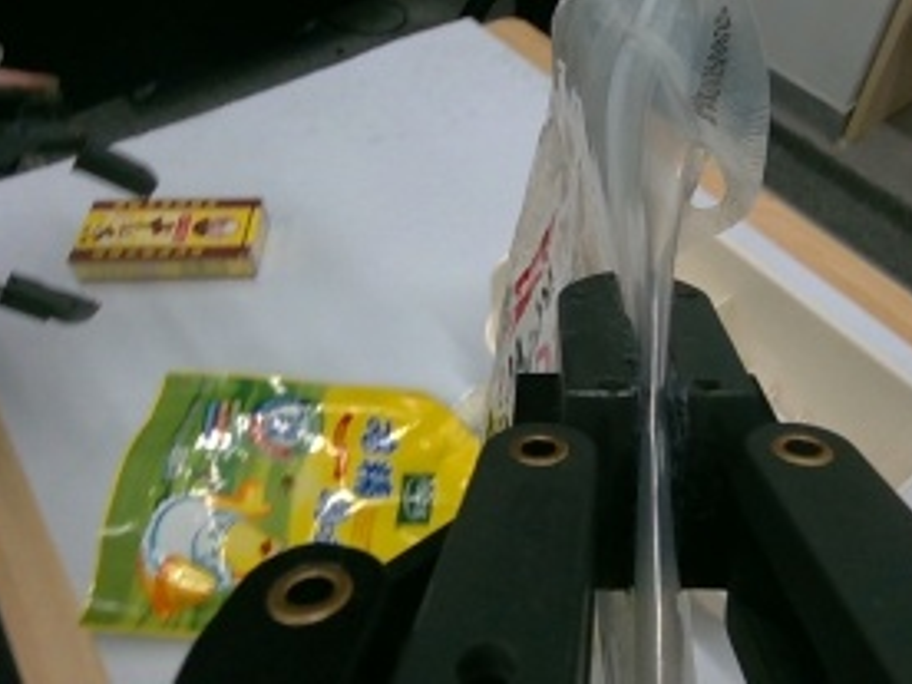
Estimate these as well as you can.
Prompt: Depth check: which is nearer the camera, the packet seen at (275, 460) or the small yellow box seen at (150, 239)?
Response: The packet.

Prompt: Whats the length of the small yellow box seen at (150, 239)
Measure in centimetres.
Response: 12.6 centimetres.

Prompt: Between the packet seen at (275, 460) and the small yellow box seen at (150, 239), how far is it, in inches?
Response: 8.2 inches.

